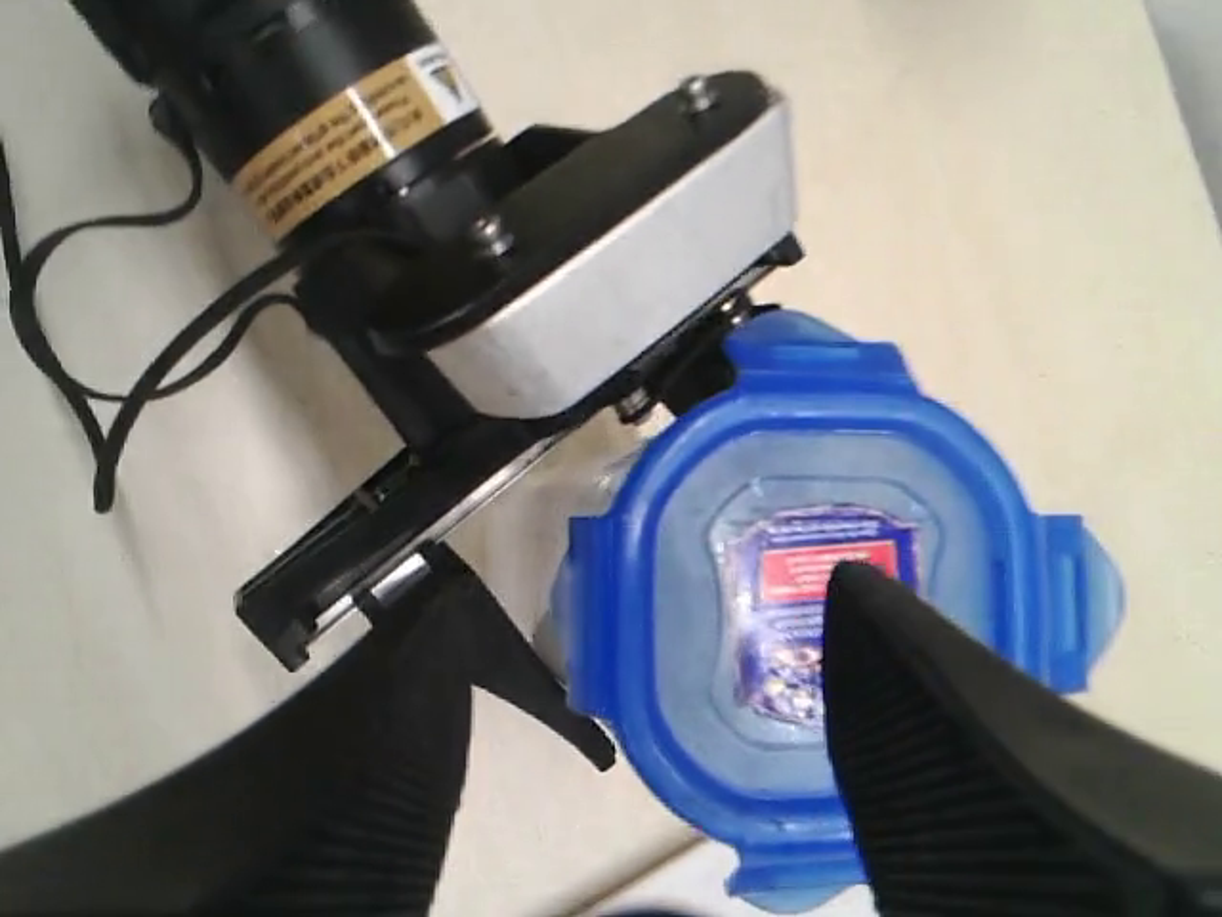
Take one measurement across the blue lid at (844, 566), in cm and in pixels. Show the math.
Physical span ≈ 9.2 cm
Endpoints: (627, 755), (986, 443)
Span in pixels = √((986 − 627)² + (755 − 443)²) = 476 px
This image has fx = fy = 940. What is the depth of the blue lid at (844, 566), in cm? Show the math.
Depth = focal length × physical span / span in pixels = 940 × 9.2 / 476 = 18.2 cm
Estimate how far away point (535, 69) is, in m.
0.36
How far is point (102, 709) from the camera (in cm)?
29.2
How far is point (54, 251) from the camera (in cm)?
29.8
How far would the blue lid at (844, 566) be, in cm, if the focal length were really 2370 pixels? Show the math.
Depth = focal length × physical span / span in pixels = 2370 × 9.2 / 476 = 45.8 cm
